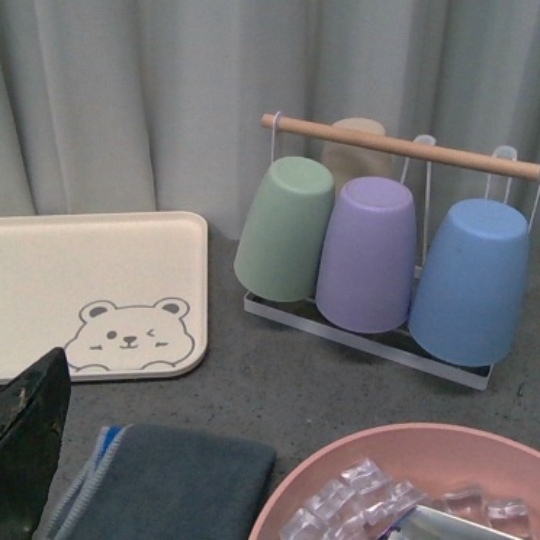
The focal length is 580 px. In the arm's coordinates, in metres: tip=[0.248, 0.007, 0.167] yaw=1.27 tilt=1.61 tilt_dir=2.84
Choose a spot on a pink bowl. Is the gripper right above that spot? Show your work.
Pink bowl: pixel (442, 457)
Where the gripper would land: below the picture
Gap right in the picture ≈ 0.094 m
Gap up in the picture ≈ 0.147 m
Picture right, in the arm's axes = (cos(yaw), sin(yaw)) = (cos(1.27), sin(1.27)) = (0.296, 0.955)
Picture up, in the arm's axes = (-sin(yaw), cos(yaw)) = (-0.955, 0.296)
Move = gap right × picture right + gap up × picture up = 0.094 × (0.296, 0.955) + 0.147 × (-0.955, 0.296) = (-0.113, 0.133) m
Target = tip + move = (0.248, 0.007) + (-0.113, 0.133) = (0.135, 0.140) m
Distance to move = √((-0.113)² + 0.133²) = 0.175 m
Lined up (within 0.02 m)? 0.175 ≥ 0.02, so no
